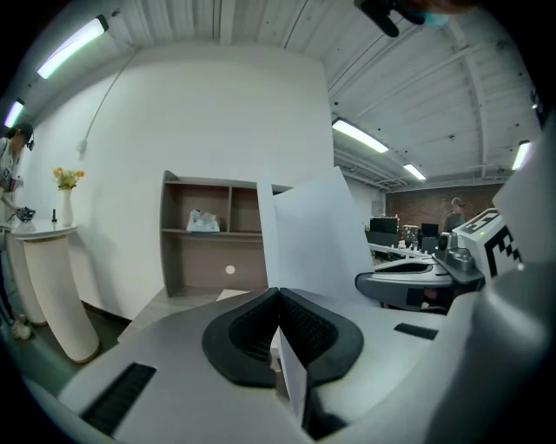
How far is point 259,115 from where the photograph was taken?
68.6 cm

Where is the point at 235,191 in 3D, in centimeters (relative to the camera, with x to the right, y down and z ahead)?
(-20.6, -16.3, 62.5)

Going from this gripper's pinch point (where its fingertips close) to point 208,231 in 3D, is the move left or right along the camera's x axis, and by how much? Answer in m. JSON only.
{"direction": "left", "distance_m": 0.303}

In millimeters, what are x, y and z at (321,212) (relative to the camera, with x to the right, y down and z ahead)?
(53, -14, 151)

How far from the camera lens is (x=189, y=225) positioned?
476 mm

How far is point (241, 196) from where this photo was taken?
2.272 ft

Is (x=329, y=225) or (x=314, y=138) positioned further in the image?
(x=314, y=138)

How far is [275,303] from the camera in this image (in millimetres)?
99

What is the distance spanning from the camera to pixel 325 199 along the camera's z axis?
152 millimetres

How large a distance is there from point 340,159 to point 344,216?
3589 millimetres

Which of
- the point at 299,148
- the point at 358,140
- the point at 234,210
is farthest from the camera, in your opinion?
the point at 358,140

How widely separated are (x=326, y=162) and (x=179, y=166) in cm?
91.7

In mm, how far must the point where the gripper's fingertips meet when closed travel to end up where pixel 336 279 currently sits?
78

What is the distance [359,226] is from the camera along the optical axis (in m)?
0.148

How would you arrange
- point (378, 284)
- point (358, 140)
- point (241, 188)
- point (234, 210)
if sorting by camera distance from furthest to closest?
point (358, 140) → point (234, 210) → point (241, 188) → point (378, 284)

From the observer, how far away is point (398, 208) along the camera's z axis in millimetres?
3668

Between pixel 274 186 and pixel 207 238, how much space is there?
1.526 ft

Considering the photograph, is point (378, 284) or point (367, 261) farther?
point (367, 261)

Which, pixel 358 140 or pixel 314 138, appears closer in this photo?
pixel 314 138

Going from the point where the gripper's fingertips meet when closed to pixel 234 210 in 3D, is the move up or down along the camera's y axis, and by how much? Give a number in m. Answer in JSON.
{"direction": "up", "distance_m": 0.127}

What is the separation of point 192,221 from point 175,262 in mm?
302

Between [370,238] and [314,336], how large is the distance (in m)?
2.948

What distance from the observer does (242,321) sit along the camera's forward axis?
0.202ft

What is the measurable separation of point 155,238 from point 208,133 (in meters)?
0.664

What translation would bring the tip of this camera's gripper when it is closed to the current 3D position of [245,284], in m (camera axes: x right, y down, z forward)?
(-0.195, 0.301, 0.608)

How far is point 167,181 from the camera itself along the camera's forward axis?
0.466 meters

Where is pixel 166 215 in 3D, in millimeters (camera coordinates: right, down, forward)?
(-514, -39, 501)
